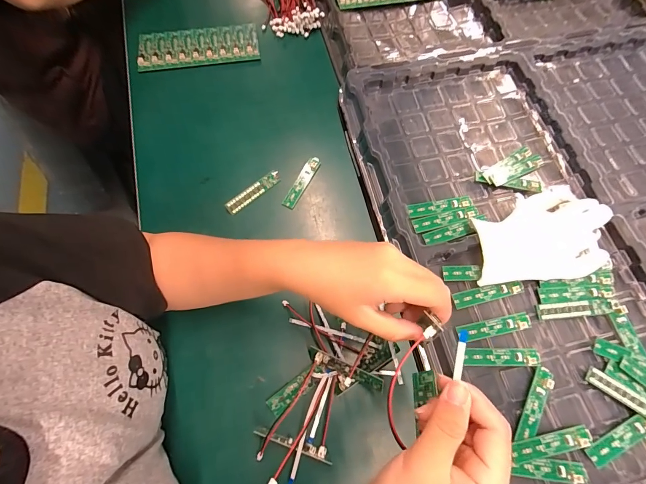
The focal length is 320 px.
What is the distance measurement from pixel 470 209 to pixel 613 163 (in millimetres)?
228

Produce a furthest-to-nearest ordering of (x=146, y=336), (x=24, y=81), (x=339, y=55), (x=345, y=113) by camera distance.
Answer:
(x=24, y=81) > (x=339, y=55) > (x=345, y=113) > (x=146, y=336)

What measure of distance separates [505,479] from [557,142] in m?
0.433

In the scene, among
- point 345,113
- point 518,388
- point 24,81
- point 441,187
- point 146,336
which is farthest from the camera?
point 24,81

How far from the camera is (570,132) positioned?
1.365 ft

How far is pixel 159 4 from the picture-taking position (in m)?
0.588

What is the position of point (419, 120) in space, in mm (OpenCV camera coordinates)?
(137, -173, 448)

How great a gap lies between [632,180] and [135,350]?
61.8cm

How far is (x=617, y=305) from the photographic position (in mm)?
352

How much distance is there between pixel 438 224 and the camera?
38.9 cm

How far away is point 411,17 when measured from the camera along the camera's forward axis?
0.593 metres

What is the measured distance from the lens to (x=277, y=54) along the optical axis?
1.758ft

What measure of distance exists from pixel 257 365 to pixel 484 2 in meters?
0.677

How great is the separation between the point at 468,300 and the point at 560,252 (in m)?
0.121

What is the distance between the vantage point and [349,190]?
434 millimetres

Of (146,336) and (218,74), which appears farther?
(218,74)

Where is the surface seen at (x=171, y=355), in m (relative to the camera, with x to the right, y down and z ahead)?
(-0.173, 0.130, 0.363)

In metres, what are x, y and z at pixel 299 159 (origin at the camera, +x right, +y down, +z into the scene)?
(-0.034, -0.121, 0.463)

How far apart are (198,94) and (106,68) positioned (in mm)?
270

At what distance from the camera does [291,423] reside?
33.7 cm

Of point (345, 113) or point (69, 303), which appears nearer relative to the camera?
point (69, 303)

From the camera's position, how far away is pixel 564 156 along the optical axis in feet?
1.437

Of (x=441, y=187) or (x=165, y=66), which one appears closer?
(x=441, y=187)
